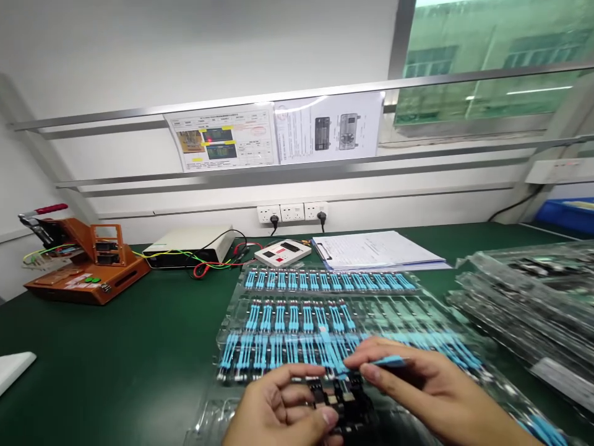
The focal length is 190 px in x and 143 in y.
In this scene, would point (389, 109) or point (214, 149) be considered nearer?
point (214, 149)

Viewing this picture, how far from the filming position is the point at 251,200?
75.6 cm

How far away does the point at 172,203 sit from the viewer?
2.482 feet

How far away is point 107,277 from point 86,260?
0.18 m

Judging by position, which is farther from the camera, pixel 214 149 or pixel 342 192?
pixel 342 192

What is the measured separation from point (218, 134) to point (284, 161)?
0.21 meters

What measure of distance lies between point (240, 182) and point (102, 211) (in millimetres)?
603

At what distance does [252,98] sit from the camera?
0.49 meters

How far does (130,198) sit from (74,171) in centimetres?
25.1

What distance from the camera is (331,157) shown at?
0.61m

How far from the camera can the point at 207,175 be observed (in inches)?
25.19

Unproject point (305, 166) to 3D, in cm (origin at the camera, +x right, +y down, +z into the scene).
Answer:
(2.4, -25.8, 68.7)

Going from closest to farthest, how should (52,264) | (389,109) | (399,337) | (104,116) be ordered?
(399,337), (52,264), (104,116), (389,109)

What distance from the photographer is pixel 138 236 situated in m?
0.96

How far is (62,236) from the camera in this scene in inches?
16.13

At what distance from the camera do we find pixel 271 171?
68.3 cm

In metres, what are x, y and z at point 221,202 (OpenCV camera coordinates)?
(-0.310, -0.114, 0.759)

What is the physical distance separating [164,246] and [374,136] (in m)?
0.74

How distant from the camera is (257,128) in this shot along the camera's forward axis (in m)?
0.53

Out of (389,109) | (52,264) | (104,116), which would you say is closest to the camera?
(52,264)

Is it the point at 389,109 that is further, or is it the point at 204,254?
the point at 389,109

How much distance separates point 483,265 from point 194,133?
0.75 metres

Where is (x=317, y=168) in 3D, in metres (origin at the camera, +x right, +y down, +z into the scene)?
(0.069, -0.254, 0.707)
